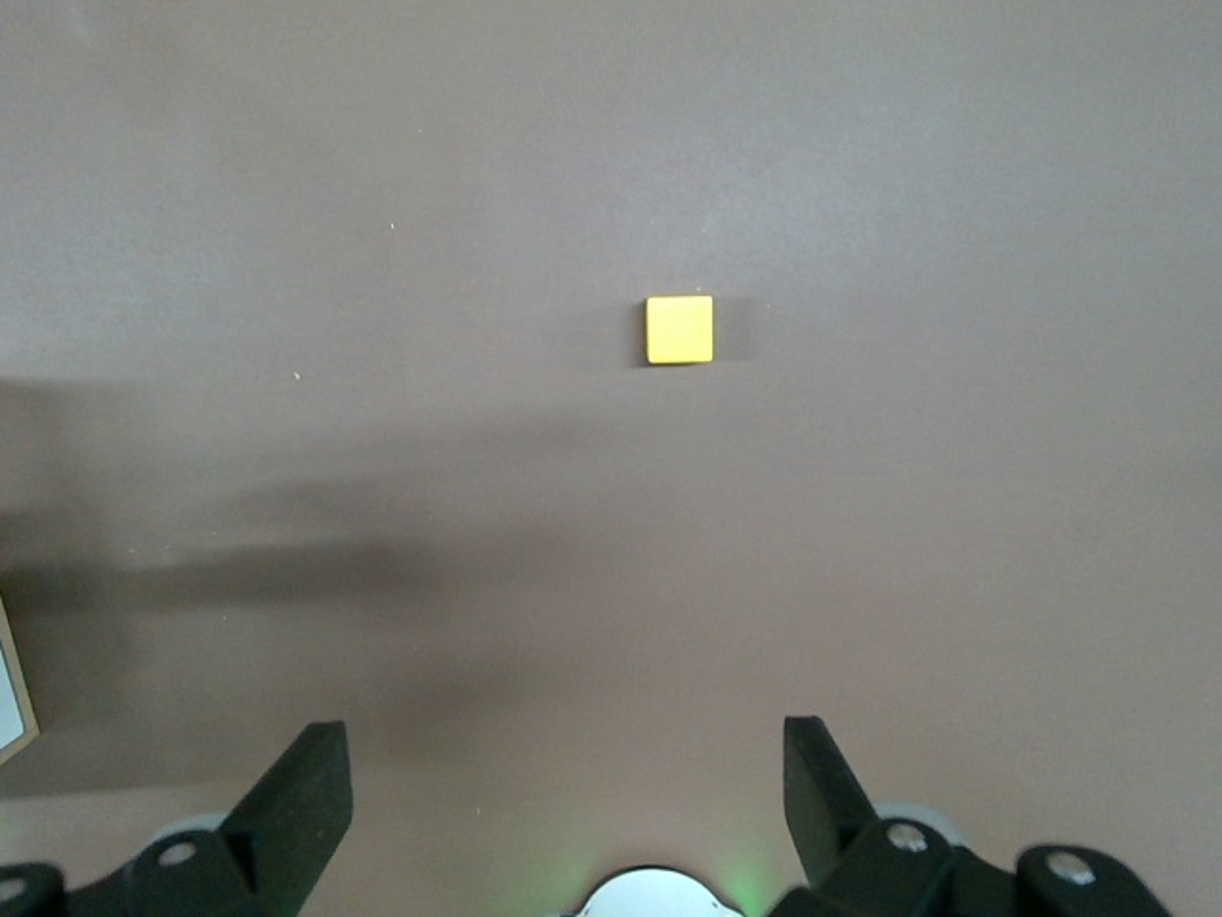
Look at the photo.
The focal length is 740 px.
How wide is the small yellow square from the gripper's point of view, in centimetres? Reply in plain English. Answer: I'd put it at 5.4 centimetres.
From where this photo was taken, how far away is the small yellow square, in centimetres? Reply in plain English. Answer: About 59.3 centimetres.
